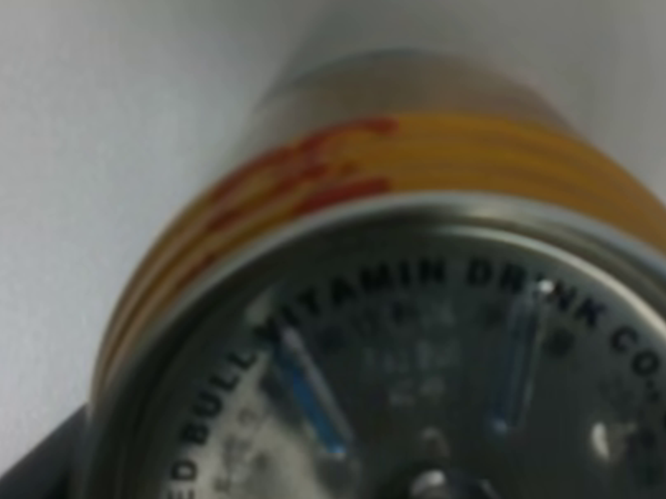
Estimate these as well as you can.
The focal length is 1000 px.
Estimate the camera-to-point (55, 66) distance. 16.0 cm
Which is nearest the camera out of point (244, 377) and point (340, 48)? point (244, 377)
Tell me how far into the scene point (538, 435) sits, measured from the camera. 8.7 cm
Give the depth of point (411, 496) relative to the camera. 8.9 cm
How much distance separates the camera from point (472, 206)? 8.3 cm
